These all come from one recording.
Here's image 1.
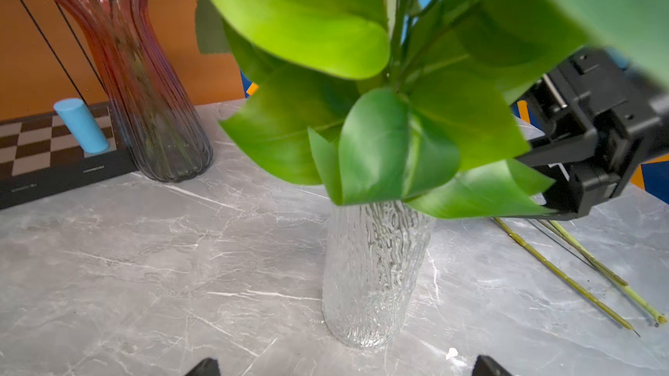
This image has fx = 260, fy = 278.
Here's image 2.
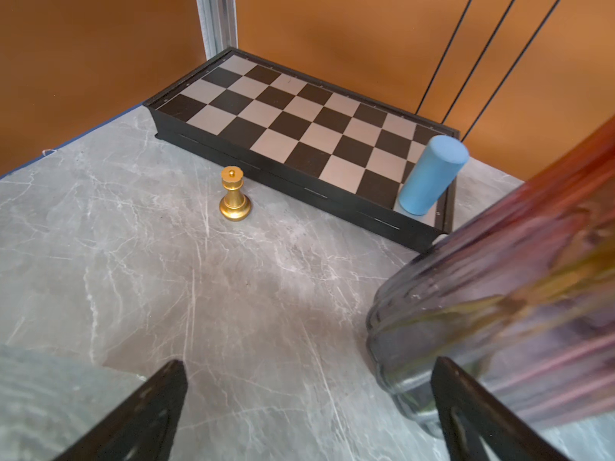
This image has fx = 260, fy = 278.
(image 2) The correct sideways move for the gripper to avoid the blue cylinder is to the left.
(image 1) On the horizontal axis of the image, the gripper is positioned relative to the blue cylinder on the right.
